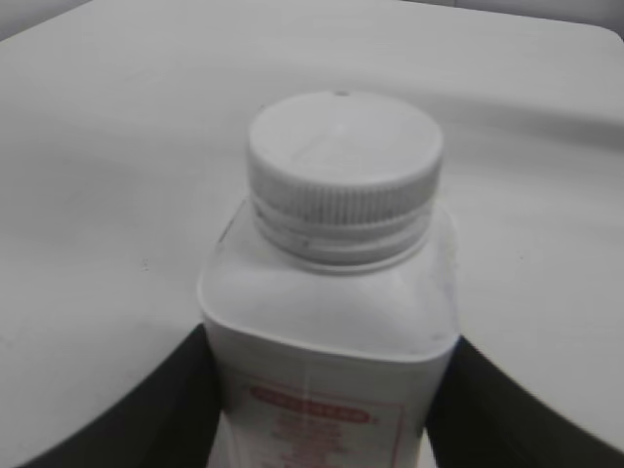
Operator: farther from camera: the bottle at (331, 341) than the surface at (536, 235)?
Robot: no
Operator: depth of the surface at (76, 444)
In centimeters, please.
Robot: ~7.2 cm
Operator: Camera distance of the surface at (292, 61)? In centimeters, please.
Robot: ~43.6 cm
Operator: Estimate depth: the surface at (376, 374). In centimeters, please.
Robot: ~9.1 cm
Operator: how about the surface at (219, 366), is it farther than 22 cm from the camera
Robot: no
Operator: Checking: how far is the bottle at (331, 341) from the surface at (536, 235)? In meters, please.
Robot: ~0.208 m
